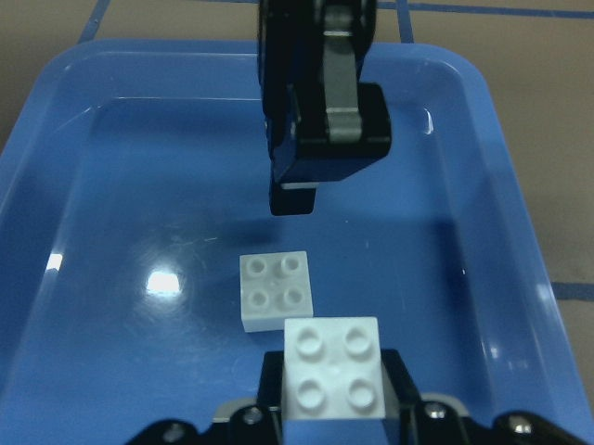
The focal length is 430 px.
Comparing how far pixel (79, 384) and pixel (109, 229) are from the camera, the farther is pixel (109, 229).
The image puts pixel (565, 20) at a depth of thirty-three centimetres.
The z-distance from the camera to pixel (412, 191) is twenty-five centimetres.
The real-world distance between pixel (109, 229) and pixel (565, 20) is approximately thirty-six centimetres.
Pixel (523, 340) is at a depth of eighteen centimetres.
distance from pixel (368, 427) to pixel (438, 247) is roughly ten centimetres
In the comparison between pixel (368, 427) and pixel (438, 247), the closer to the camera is pixel (368, 427).
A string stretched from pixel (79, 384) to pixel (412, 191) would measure nineteen centimetres.
